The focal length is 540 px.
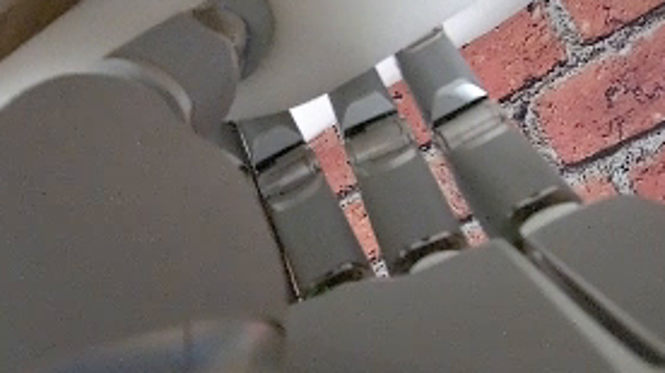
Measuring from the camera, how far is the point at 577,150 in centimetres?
44.1

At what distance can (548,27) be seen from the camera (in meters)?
0.432

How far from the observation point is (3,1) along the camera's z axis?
124 millimetres

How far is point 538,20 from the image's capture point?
43.3 centimetres

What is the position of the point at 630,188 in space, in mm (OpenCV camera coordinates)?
(216, 0, 431)

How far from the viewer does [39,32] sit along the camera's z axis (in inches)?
5.58

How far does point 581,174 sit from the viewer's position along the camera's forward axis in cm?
44.3

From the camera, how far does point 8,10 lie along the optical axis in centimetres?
12.8

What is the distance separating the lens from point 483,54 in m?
0.455

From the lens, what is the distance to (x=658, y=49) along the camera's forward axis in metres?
0.404
